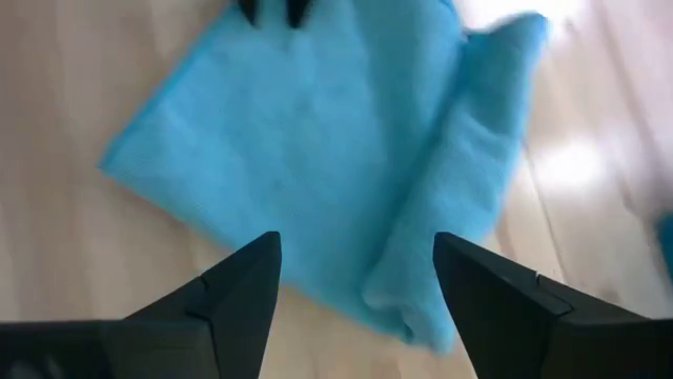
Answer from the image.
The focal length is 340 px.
Q1. Find the distance between the surface at (216, 279) and the camera. I need it in m.
A1. It's about 0.071 m away.

Q2. Measure the surface at (187, 215) to the surface at (216, 279), straight line. I need it in m.
A2. About 0.108 m.

Q3. Checking: how far is the surface at (273, 186) from the surface at (333, 250), in m?
A3. They're about 0.047 m apart.

Q4. The surface at (269, 297) or the surface at (333, 250), which one's closer?
A4. The surface at (269, 297) is closer.

Q5. How far back from the lens is the surface at (46, 43), in m?
A5. 0.169 m or so.

Q6. Checking: how far is the surface at (187, 215) from my camera right now, in m?
A6. I'd say 0.167 m.

Q7. The surface at (46, 43) and the surface at (269, 297): distance, in m?
A7. Approximately 0.182 m.

Q8. Camera-to-surface at (273, 186) range, in m?
A8. That's 0.182 m.

